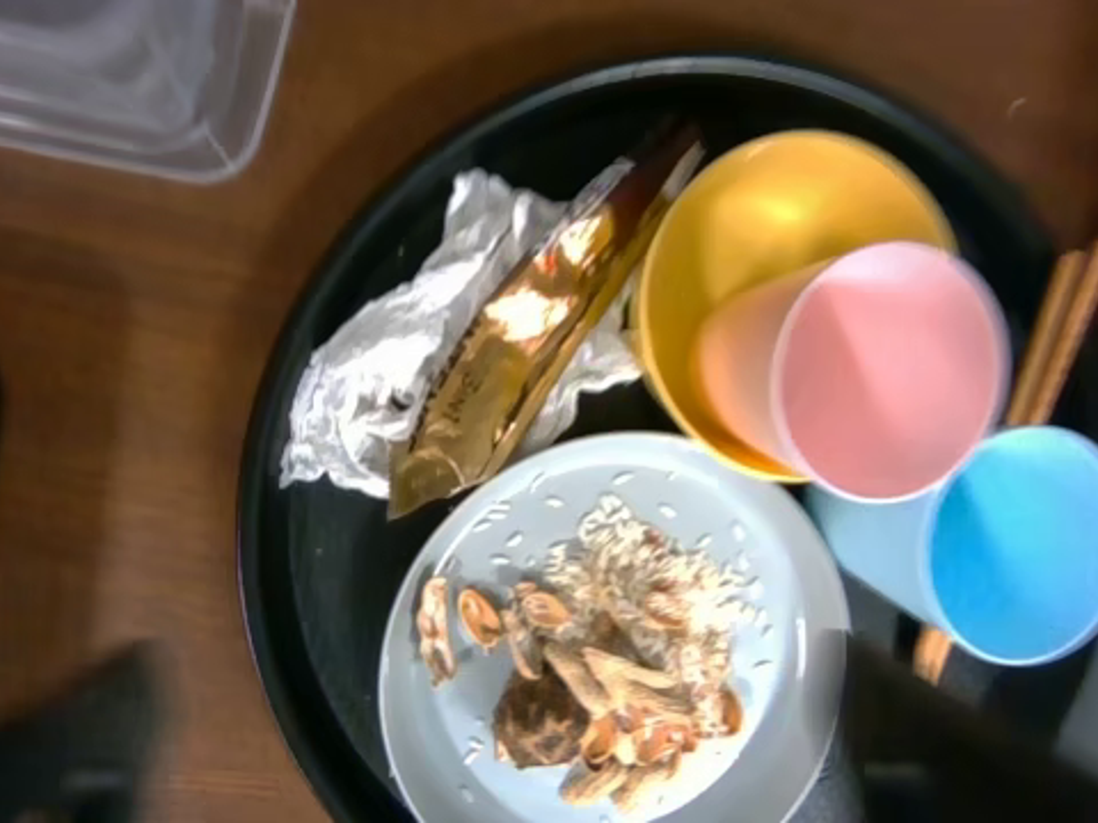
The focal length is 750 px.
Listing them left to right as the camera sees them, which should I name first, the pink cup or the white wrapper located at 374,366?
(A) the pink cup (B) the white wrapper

B

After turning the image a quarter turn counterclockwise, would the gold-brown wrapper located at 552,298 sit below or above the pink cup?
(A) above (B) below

B

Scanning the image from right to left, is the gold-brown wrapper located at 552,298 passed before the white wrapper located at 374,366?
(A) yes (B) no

A

